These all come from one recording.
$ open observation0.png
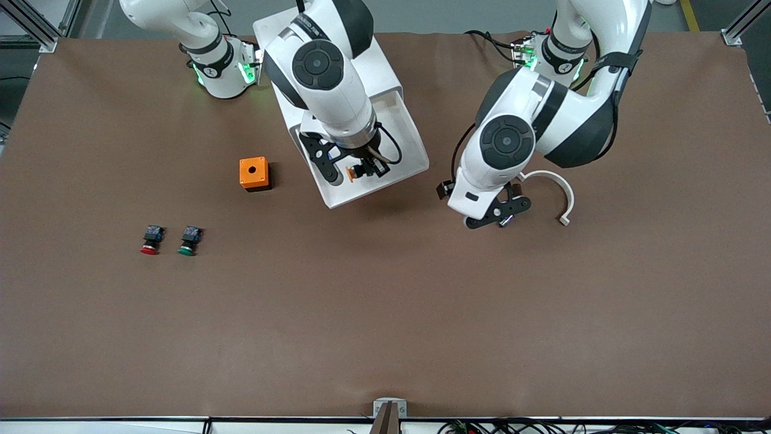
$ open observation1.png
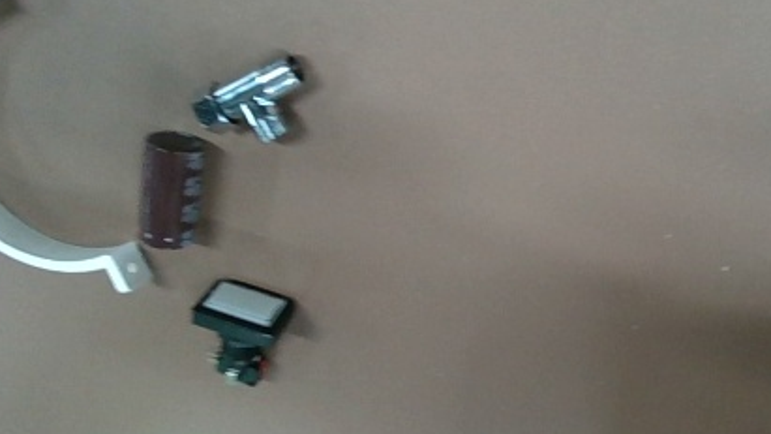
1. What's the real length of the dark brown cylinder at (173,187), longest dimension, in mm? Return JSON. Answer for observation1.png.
{"result_mm": 65}
